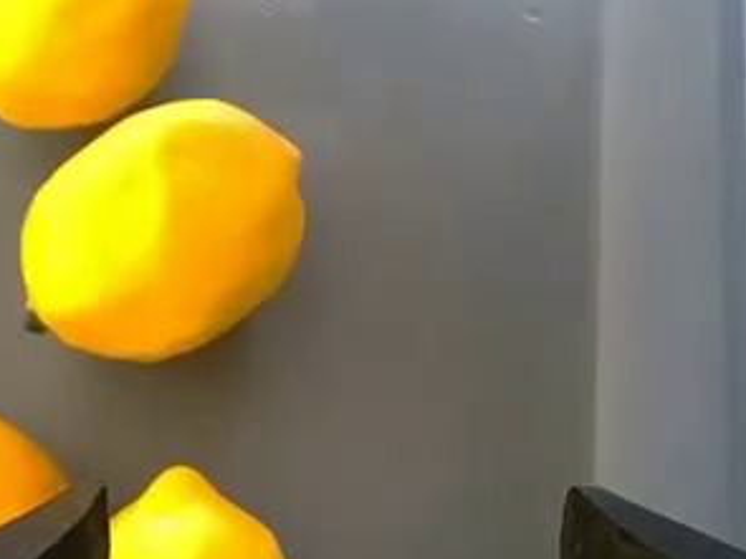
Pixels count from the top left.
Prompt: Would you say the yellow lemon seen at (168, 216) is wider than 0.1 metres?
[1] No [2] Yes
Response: [1] No

